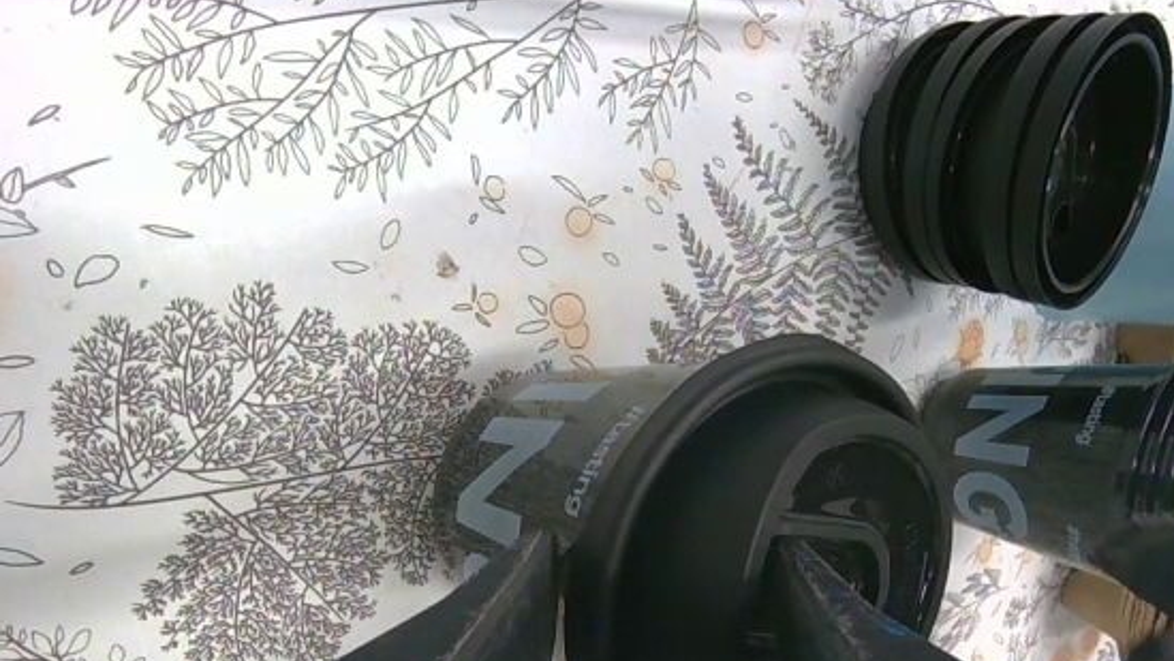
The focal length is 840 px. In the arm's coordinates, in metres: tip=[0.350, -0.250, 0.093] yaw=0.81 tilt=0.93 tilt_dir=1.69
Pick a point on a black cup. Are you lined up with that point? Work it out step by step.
Black cup: pixel (668, 475)
Spot straight below the gripper: (477, 486)
Offset right in the image ≈ -0.004 m
Offset up in the image ≈ 0.017 m
Image right, in the arm's axes = (cos(yaw), sin(yaw)) = (cos(0.81), sin(0.81)) = (0.689, 0.724)
Image up, in the arm's axes = (-sin(yaw), cos(yaw)) = (-0.724, 0.689)
Move = offset right * image right + offset up * image up = -0.004 * (0.689, 0.724) + 0.017 * (-0.724, 0.689) = (-0.015, 0.009) m
Target = tip + move = (0.350, -0.250) + (-0.015, 0.009) = (0.335, -0.241) m
Length of the move = sqrt((-0.015)^2 + 0.009^2) = 0.017 m
Lined up (within 0.02 m)? 0.017 < 0.02, so yes
